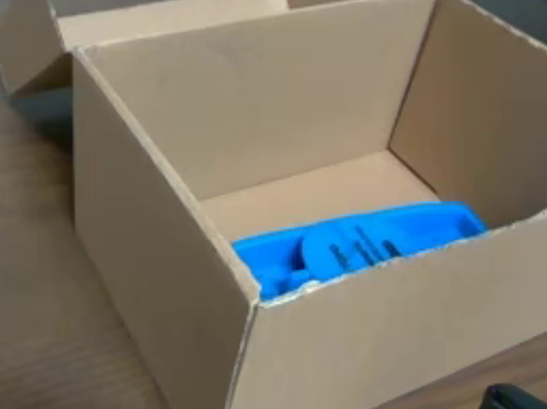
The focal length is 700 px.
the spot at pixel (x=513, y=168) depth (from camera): 34.2 cm
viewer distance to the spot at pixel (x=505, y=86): 33.5 cm
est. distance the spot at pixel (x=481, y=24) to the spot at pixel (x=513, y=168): 6.7 cm
